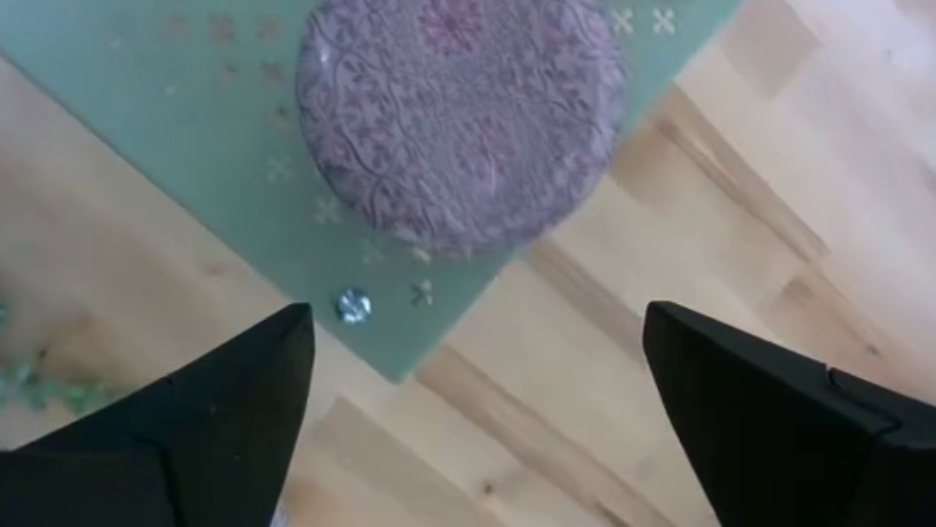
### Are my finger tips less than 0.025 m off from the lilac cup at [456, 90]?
No

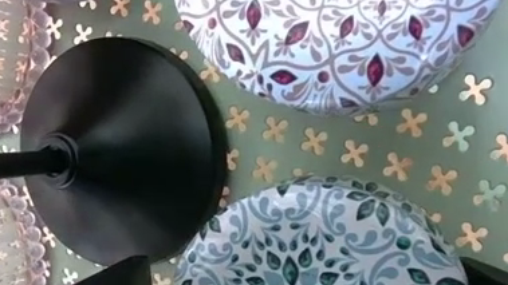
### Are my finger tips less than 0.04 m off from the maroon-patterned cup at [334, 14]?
No

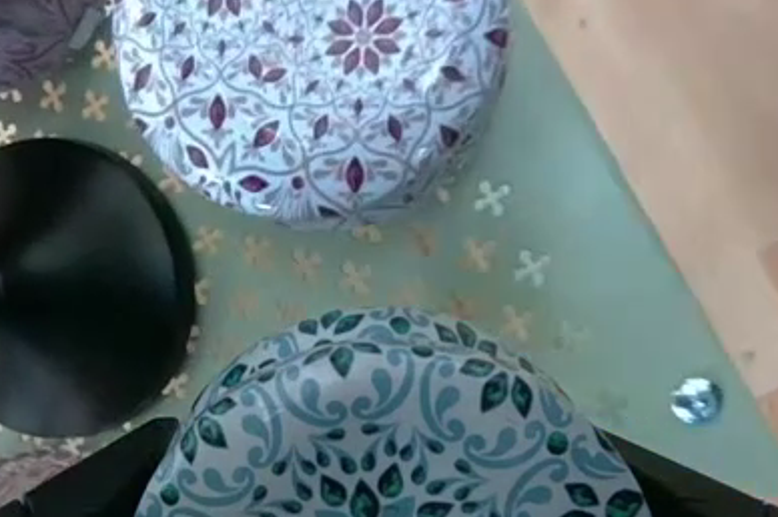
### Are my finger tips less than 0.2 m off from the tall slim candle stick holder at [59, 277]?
Yes

